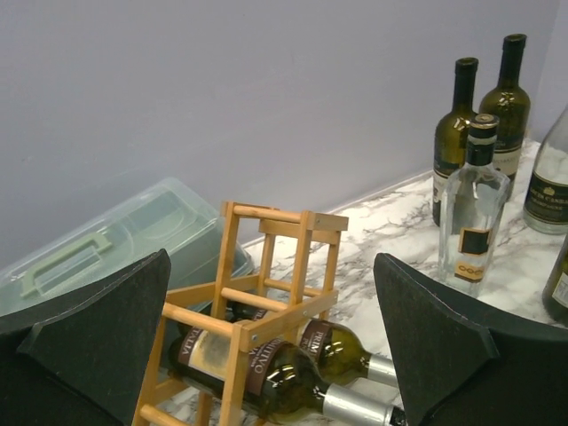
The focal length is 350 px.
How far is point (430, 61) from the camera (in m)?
0.652
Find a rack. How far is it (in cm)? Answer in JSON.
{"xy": [308, 226], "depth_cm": 38.0}
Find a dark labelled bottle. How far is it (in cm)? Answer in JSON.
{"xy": [287, 390], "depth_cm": 30.8}
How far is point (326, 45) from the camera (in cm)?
57.8
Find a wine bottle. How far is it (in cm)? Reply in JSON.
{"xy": [508, 101], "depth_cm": 54.6}
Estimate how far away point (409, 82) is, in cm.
66.1
